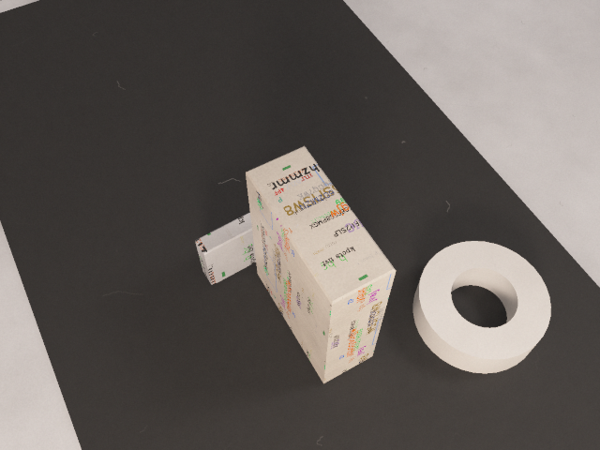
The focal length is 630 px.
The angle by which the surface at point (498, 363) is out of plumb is 1°.
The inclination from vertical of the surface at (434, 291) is 90°.
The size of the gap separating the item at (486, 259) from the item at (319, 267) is 2.7 cm.
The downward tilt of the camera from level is 58°.
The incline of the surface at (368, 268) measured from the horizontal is 0°.
